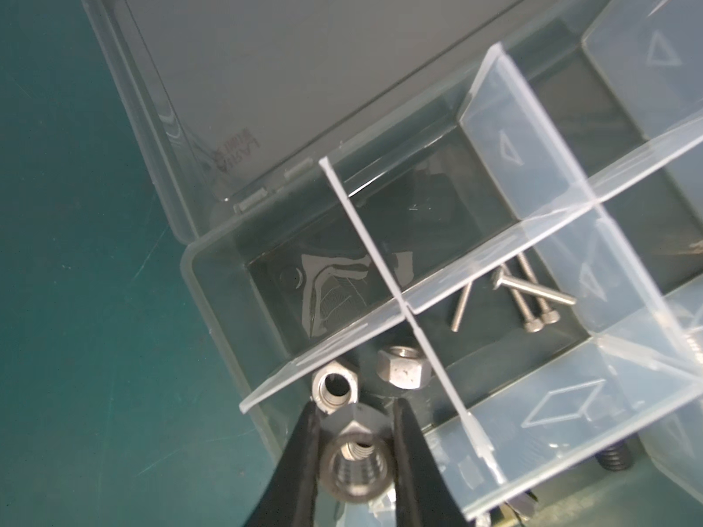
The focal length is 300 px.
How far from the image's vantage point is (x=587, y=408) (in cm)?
11.2

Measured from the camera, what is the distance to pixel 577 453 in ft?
0.322

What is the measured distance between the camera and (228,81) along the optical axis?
17.2 centimetres

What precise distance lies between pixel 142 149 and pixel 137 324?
0.101 metres

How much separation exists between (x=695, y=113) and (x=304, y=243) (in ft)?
0.602

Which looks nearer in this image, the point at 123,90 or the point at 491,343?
the point at 491,343

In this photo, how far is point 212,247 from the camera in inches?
5.30

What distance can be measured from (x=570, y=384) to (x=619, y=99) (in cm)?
13.4

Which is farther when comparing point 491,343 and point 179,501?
point 179,501

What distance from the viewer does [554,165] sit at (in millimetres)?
108

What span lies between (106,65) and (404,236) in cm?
21.7

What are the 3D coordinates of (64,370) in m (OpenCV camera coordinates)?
(-0.180, 0.063, 0.187)

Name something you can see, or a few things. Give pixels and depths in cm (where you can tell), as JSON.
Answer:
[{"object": "open box", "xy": [216, 293]}, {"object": "silver nut", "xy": [355, 471], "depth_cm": 9.0}]

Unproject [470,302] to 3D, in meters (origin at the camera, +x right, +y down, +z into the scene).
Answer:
(0.062, 0.019, 0.155)

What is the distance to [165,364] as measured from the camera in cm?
17.9

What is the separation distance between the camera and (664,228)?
0.145m

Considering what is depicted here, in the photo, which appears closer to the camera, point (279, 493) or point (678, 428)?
point (279, 493)

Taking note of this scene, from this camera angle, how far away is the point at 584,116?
14.9 centimetres
